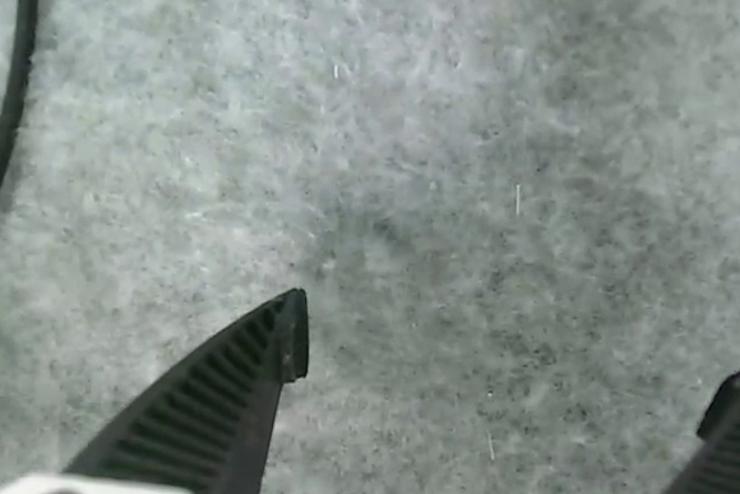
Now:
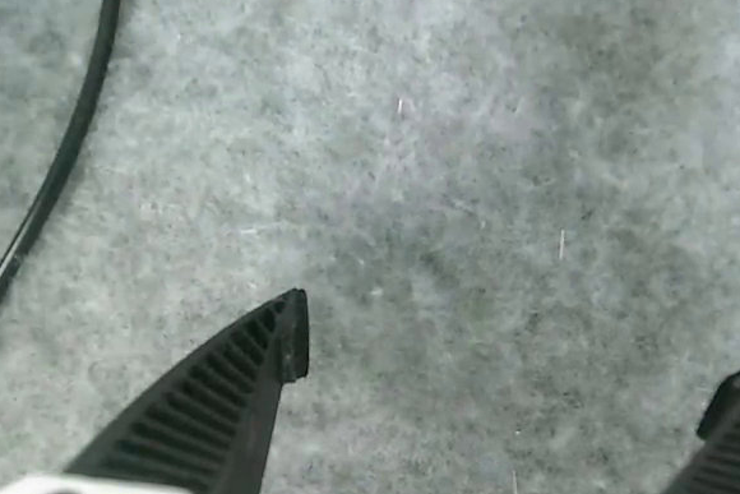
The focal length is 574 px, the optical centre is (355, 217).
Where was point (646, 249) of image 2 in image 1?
[607, 196]
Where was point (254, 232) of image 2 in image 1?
[200, 215]
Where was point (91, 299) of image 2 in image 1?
[43, 297]
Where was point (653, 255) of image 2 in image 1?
[615, 202]
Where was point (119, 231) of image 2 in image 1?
[63, 226]
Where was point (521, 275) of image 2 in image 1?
[478, 234]
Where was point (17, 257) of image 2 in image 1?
out of view
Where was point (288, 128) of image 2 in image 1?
[224, 105]
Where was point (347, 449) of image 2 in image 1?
[317, 426]
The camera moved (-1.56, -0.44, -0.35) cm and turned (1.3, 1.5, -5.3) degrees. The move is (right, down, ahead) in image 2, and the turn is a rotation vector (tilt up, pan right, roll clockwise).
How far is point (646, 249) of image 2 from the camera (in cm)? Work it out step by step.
In image 1: (607, 196)
Lens distortion: small
Without the rotation = (607, 196) rotated by (-1.3, -1.5, 5.3) degrees = (590, 232)
Disparity in x = 590 - 646 = -56 px
Pixels from centre = 590 - 355 = 235 px
Depth = (focal length * move right - pixels from centre * move ahead) / disparity = (574 * (-1.56) - 235 * (-0.35)) / (-56) = (-895.44 - (-82.25)) / (-56) = -813.19 / (-56) = 14.5 cm
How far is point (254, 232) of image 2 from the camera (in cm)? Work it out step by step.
In image 1: (200, 215)
Lens distortion: small
Without the rotation = (200, 215) rotated by (-1.3, -1.5, 5.3) degrees = (184, 213)
Disparity in x = 184 - 254 = -70 px
Pixels from centre = 184 - 355 = -171 px
Depth = (focal length * move right - pixels from centre * move ahead) / disparity = (574 * (-1.56) - (-171) * (-0.35)) / (-70) = (-895.44 - 59.85) / (-70) = -955.29 / (-70) = 13.6 cm
